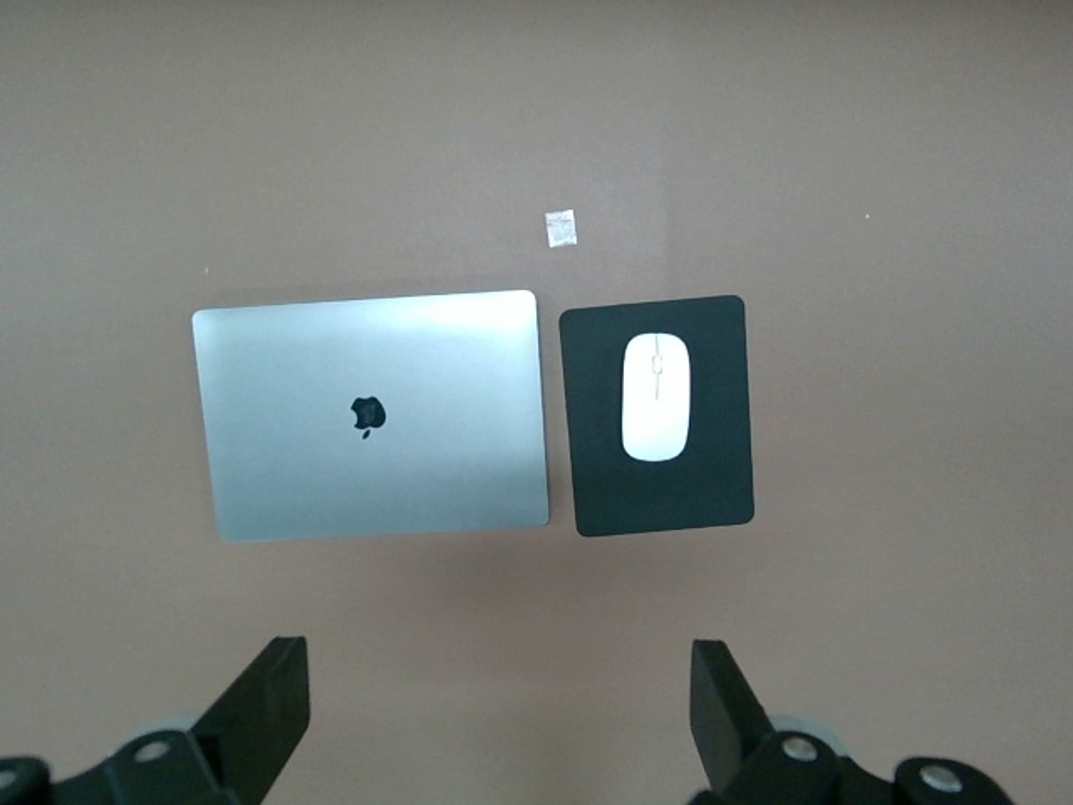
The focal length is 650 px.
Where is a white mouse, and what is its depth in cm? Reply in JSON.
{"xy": [658, 356], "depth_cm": 57.3}
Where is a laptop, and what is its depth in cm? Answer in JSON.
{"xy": [362, 415], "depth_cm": 57.6}
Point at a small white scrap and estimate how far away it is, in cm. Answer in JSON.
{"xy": [560, 222], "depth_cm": 56.1}
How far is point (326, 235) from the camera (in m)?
0.565
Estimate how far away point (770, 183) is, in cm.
55.5
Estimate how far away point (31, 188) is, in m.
0.563
